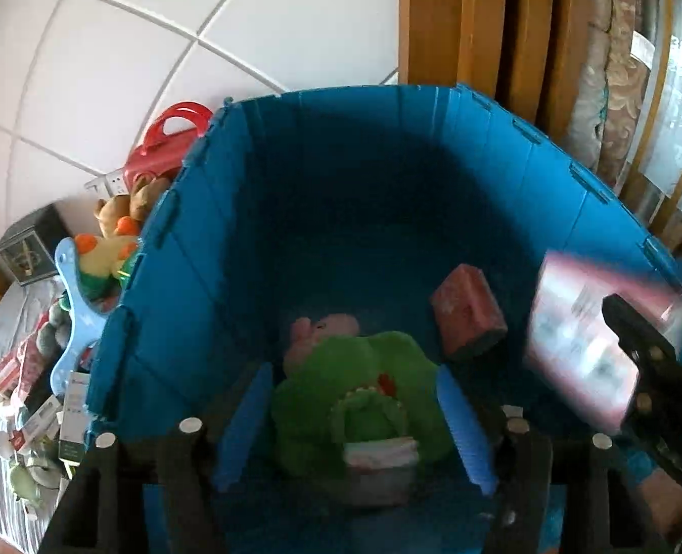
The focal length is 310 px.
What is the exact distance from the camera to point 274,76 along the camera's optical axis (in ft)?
1.863

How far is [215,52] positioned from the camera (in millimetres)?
493

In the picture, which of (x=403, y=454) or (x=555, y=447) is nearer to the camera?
(x=555, y=447)

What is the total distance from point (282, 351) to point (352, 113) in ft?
1.278

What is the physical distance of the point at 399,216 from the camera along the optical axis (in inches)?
24.12

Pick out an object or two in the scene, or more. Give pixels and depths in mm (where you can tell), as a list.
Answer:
- green plush toy [352, 396]: 304 mm
- pink plush [321, 330]
- deep blue bin [191, 265]: 223 mm
- red-brown block [468, 310]: 391 mm
- red basket [170, 139]: 511 mm

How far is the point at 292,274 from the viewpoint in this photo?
1.802ft

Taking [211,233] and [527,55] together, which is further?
[527,55]

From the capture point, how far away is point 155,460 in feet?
0.209

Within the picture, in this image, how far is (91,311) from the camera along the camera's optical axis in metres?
0.342

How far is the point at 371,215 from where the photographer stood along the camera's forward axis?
23.73 inches

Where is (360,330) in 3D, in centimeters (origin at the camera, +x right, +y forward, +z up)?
(3.0, 46.6, -8.1)

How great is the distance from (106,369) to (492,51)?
742 mm

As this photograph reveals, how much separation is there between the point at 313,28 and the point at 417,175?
1.299 ft

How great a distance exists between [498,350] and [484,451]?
38.1 cm

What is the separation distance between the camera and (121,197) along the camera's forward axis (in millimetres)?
470

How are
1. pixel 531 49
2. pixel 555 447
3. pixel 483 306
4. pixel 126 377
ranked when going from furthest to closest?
1. pixel 531 49
2. pixel 483 306
3. pixel 126 377
4. pixel 555 447

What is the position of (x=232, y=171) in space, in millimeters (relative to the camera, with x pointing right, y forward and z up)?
(-136, 358, 132)
